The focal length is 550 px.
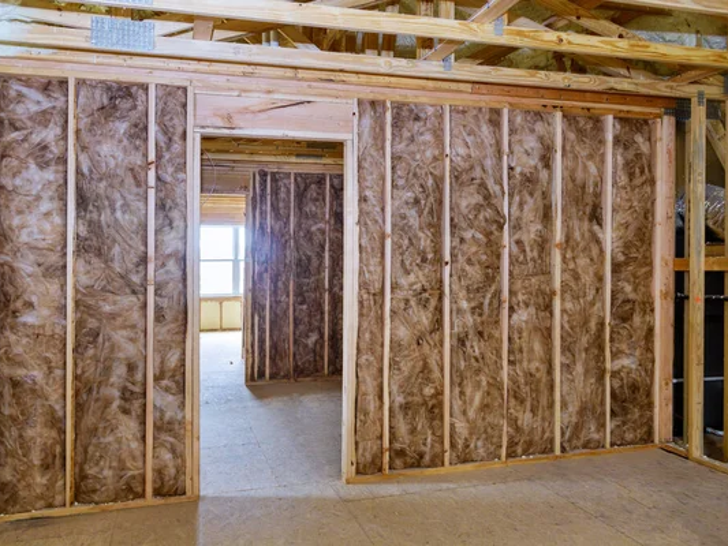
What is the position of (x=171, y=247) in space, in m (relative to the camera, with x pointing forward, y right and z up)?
(3.47, -1.22, 0.16)

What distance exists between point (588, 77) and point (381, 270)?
205 cm

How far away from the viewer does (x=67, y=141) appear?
3.26 meters

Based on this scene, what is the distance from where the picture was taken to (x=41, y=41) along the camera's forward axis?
3.06m

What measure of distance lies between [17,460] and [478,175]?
11.4 feet

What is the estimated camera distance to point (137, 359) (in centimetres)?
342

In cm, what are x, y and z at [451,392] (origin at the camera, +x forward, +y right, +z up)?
(395, 63, -86)

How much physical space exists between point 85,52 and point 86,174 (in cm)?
71

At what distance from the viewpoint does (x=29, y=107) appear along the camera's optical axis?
3.21m

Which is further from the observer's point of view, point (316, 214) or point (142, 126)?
point (316, 214)

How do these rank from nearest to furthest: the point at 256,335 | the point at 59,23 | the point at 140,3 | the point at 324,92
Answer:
the point at 140,3 → the point at 59,23 → the point at 324,92 → the point at 256,335

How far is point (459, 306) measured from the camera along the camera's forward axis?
3.96 metres

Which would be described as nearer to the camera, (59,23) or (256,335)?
(59,23)

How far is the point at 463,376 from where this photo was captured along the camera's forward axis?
3972 mm

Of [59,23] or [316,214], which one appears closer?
[59,23]

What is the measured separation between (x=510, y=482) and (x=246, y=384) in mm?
3881

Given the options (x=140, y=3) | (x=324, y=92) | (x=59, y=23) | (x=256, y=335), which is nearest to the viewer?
(x=140, y=3)

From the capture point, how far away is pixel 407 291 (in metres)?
3.87

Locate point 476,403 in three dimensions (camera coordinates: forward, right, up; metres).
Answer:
(3.99, 0.82, -0.95)

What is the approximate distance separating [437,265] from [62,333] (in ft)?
8.07

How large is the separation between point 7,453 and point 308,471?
6.12 ft

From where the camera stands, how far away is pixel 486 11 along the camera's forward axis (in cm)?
287

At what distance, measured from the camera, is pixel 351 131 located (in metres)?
3.76
